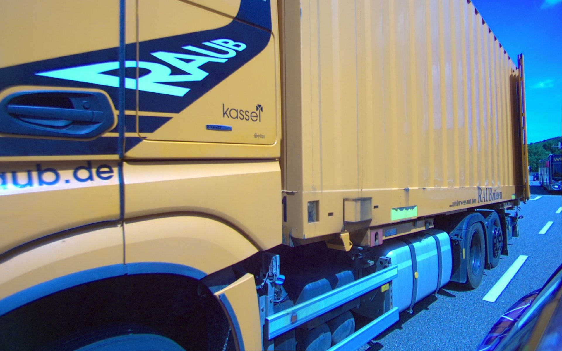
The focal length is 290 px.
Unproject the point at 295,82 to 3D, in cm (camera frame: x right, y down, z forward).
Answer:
(10, -46, 155)

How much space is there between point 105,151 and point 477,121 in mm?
4598

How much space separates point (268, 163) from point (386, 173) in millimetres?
1189

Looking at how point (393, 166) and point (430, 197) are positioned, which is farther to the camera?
point (430, 197)

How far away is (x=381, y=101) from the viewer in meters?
2.32

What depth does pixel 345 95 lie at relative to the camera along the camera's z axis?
1710 millimetres

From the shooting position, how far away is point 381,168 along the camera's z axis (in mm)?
2172

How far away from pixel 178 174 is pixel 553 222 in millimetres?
12025

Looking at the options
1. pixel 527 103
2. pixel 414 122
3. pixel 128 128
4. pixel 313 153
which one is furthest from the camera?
pixel 527 103

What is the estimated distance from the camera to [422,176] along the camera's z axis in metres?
2.77

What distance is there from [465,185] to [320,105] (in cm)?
280

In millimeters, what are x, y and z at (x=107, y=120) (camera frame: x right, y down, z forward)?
(-720, -213, 1232)

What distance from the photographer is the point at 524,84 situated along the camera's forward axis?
5749mm

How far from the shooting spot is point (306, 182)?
211 centimetres

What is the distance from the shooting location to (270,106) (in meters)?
1.61

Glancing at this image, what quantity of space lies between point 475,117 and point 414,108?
1975mm

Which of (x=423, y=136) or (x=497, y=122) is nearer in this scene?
(x=423, y=136)

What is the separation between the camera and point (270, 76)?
159cm

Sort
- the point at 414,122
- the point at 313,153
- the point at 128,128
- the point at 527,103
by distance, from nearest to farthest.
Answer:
the point at 128,128 → the point at 313,153 → the point at 414,122 → the point at 527,103

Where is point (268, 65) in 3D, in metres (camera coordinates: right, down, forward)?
(-0.04, -0.47, 1.32)

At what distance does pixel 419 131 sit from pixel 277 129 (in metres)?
1.79

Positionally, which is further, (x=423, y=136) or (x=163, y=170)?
(x=423, y=136)

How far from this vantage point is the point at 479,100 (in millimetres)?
4144
